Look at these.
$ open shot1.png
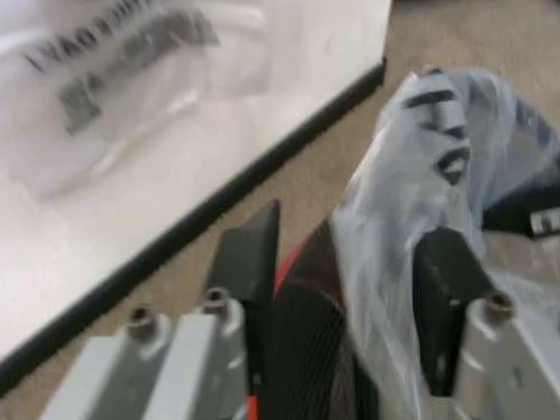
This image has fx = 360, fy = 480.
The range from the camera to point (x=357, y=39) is 70.4 cm.
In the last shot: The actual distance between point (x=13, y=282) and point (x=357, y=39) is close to 62.7 cm.
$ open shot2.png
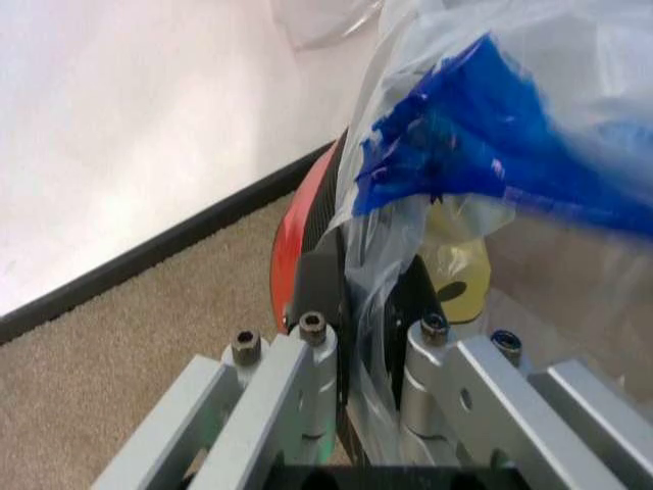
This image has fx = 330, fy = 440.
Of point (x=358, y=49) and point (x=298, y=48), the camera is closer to point (x=298, y=48).
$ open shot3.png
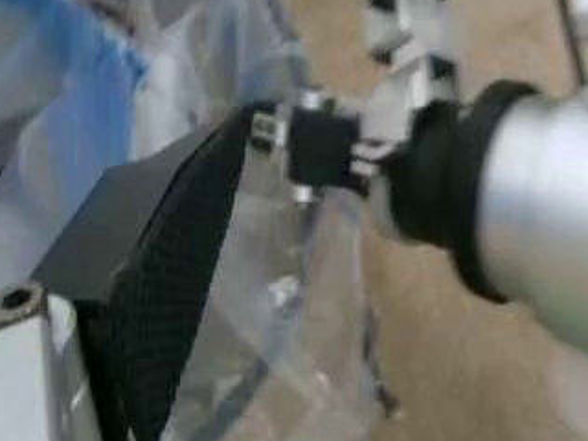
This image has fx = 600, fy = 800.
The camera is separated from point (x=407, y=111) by 24.1 cm.
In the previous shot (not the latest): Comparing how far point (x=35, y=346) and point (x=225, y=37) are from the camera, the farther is point (x=35, y=346).
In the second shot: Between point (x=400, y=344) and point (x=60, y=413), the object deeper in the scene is point (x=60, y=413).
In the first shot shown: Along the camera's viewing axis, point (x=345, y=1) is 62.6 cm out.
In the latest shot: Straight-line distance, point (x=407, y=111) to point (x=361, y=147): 2.5 cm.
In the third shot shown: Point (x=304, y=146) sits 26.9 cm from the camera.
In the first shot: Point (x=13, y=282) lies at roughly 47.6 cm from the camera.
